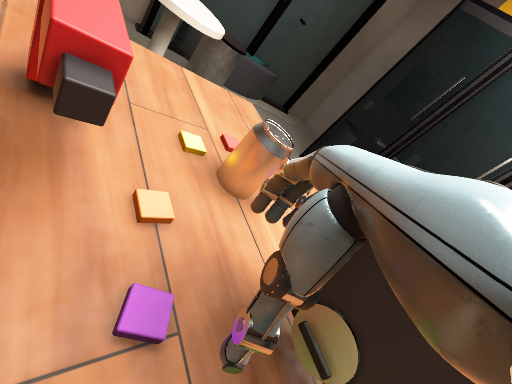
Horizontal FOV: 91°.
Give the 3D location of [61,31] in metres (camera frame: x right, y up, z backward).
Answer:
(-0.112, 0.093, -0.145)

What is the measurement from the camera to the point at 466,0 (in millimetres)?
2243

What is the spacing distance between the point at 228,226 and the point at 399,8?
4.713 meters

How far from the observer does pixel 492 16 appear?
2.117 meters

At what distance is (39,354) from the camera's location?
0.144 meters

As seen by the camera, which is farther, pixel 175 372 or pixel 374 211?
pixel 175 372

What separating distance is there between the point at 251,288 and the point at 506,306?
25.2cm

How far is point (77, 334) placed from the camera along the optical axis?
16.0 cm

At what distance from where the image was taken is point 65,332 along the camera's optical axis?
0.515ft

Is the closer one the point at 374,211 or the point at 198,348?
the point at 374,211

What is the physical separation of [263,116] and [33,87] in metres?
3.302

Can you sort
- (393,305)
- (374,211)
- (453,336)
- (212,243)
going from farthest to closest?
1. (212,243)
2. (393,305)
3. (374,211)
4. (453,336)

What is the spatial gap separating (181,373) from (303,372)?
13.2 centimetres

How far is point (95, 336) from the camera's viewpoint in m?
0.165

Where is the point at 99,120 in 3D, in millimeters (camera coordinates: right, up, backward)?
(-105, 48, -167)

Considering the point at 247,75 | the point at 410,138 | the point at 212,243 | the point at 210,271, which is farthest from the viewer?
the point at 247,75

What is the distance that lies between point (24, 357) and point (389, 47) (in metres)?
4.863

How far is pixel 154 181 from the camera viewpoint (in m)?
0.283

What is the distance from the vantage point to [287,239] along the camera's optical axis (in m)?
0.114

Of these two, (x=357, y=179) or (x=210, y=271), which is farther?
(x=210, y=271)

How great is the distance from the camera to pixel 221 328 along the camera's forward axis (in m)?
0.225

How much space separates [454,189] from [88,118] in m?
0.194

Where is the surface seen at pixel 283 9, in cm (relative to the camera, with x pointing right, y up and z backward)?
(31.3, 208.0, -285.2)
